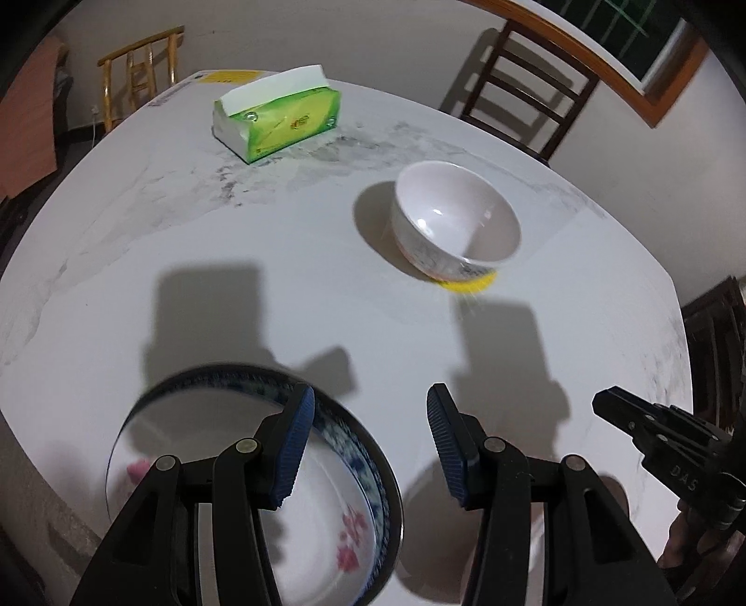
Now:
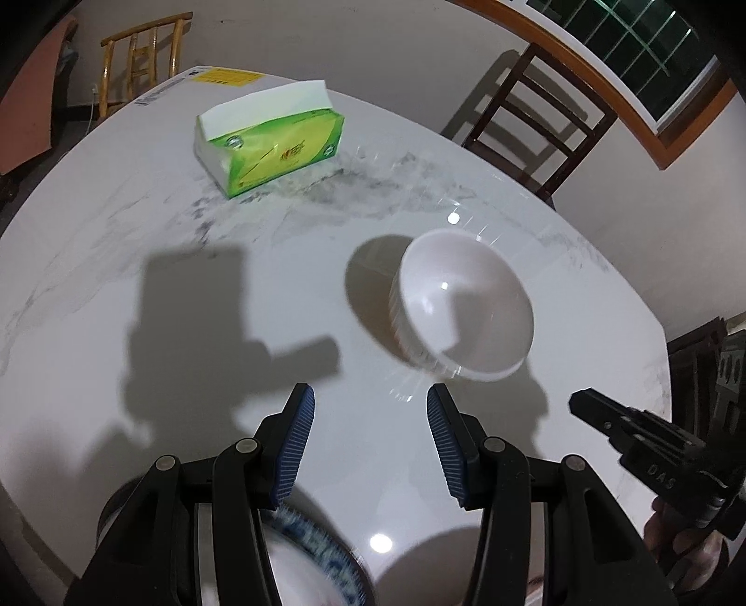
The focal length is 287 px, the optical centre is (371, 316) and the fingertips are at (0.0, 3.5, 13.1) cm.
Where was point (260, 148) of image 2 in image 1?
[272, 119]
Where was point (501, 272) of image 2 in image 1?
[489, 195]
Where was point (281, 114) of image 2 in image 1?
[287, 93]
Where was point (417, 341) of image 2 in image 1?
[422, 244]
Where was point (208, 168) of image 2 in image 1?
[227, 144]
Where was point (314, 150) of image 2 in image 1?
[318, 121]
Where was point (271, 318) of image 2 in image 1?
[291, 245]
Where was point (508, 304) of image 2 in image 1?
[499, 220]
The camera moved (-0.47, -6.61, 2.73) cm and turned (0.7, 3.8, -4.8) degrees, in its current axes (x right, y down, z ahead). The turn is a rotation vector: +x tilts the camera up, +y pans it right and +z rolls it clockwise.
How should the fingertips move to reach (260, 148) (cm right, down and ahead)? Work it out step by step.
Match in image 1: (272, 119)
Lens distortion: too large to triangulate
Depth by eye ≈ 20.4 cm
Right of the camera ≈ -9.6 cm
Down from the camera ≈ -14.6 cm
Offset = (right, down, depth) − fingertips = (-9.6, -14.6, 20.4) − (0.0, 3.5, 13.1) = (-9.6, -18.1, 7.3) cm
If I closed now, would that point be between the fingertips? no
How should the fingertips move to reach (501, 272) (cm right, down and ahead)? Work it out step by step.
Match in image 1: (489, 195)
Lens distortion: too large to triangulate
Depth by eye ≈ 21.7 cm
Right of the camera ≈ 10.7 cm
Down from the camera ≈ -3.6 cm
Offset = (right, down, depth) − fingertips = (10.7, -3.6, 21.7) − (0.0, 3.5, 13.1) = (10.7, -7.1, 8.6) cm
If I closed now, would that point be between the fingertips? no
